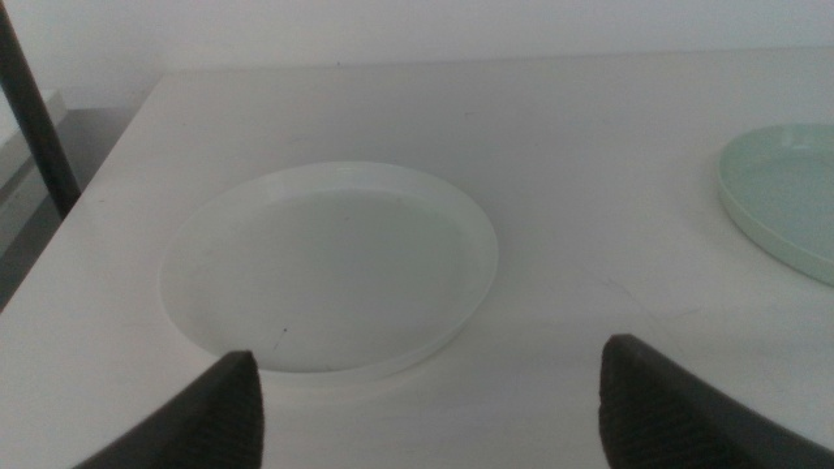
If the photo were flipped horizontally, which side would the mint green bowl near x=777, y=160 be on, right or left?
Left

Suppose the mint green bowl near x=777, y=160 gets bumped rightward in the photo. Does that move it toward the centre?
No

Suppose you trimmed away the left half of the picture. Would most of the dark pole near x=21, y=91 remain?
No

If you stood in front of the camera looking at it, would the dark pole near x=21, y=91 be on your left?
No

